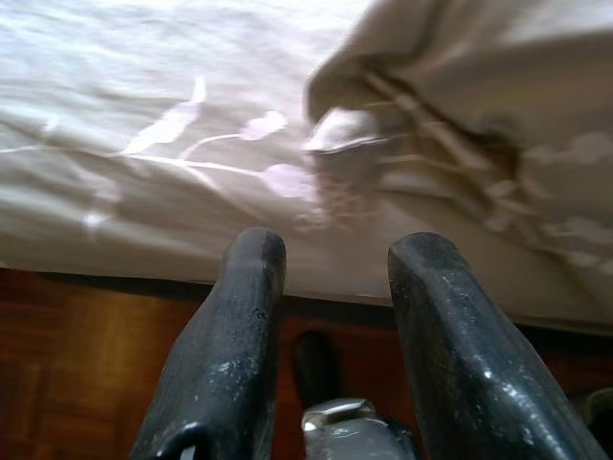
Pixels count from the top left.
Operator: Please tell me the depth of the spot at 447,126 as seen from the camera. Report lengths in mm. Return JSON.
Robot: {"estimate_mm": 223}
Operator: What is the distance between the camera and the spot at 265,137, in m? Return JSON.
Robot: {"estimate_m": 0.249}
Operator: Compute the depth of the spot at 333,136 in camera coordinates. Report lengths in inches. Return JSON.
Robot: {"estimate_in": 9.6}
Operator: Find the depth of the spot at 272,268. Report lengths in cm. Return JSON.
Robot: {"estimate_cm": 7.9}
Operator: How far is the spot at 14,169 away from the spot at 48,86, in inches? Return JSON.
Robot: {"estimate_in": 2.4}
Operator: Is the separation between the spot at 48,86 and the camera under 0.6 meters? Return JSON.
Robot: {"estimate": true}
